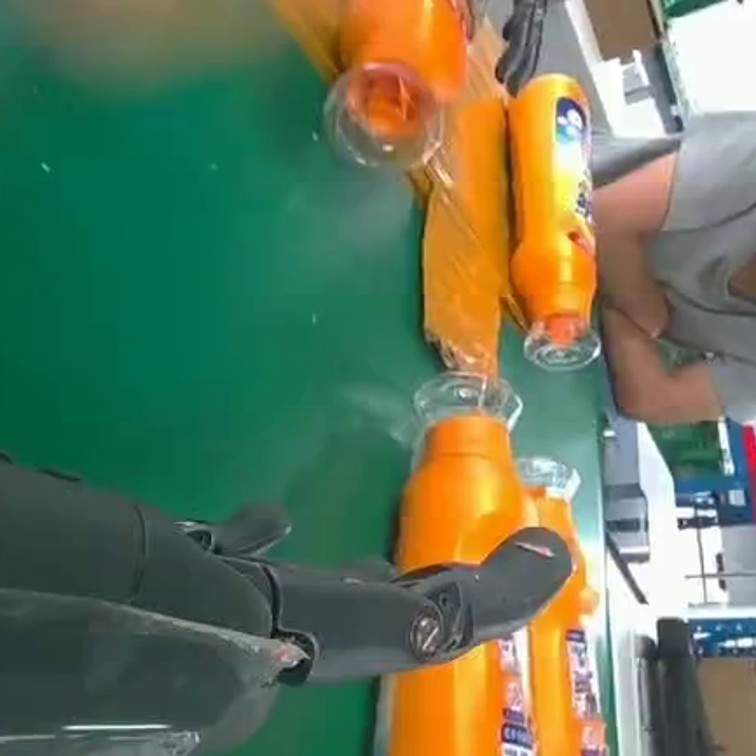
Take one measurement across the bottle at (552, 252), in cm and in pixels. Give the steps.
Actual span ≈ 27.5 cm
Edge pixels: (544, 76), (558, 369)
Apparent span = √((558 − 544)² + (369 − 76)²) = 293 px
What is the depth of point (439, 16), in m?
0.428
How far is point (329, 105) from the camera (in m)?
0.418
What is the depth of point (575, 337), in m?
0.635
